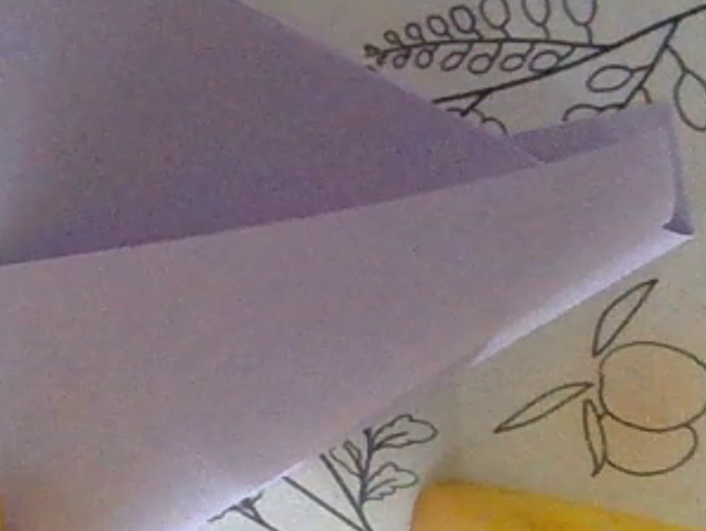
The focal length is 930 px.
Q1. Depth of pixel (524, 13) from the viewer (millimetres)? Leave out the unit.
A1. 74

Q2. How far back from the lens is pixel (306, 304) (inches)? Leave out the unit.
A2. 3

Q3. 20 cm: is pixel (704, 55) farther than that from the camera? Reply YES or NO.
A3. NO

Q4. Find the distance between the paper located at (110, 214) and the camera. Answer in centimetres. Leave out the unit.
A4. 8

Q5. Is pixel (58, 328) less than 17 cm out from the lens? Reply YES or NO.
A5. YES

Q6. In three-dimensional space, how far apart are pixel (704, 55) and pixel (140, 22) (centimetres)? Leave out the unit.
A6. 4

